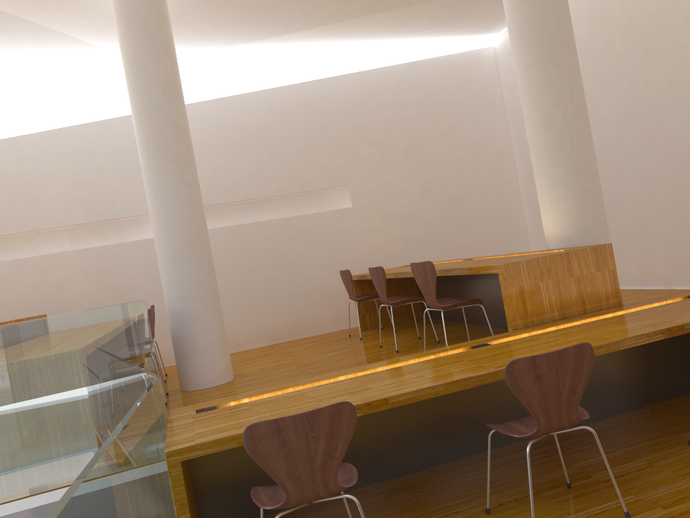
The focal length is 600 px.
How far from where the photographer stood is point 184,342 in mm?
4640

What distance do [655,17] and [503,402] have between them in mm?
3874

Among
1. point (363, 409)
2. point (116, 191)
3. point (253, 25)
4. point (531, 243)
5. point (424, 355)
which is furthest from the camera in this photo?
point (531, 243)

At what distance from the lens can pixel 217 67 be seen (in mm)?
6785

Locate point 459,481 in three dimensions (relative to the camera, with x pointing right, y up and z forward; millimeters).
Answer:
(561, -1088, 2920)

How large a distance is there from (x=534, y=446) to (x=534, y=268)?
0.99m

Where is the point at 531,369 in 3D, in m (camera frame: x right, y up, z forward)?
(0.69, -0.41, 2.21)

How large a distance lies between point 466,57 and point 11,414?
6.52 meters

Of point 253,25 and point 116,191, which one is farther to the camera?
point 116,191

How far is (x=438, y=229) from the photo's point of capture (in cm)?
727

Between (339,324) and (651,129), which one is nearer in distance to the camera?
(651,129)

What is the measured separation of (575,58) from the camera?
4.11 m

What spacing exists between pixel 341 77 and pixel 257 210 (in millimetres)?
1850

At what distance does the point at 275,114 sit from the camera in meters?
6.81

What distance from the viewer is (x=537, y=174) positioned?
13.9 ft

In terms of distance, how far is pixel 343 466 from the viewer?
2.27 meters

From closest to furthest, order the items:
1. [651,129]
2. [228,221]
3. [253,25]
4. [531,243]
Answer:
[651,129]
[253,25]
[228,221]
[531,243]

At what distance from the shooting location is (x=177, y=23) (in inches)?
220

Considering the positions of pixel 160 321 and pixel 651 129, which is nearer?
pixel 651 129

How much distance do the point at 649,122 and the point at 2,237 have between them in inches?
254

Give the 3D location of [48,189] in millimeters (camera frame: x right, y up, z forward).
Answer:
(-3050, 718, 6154)

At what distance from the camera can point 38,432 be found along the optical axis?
2686 mm

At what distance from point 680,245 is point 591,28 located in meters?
2.30
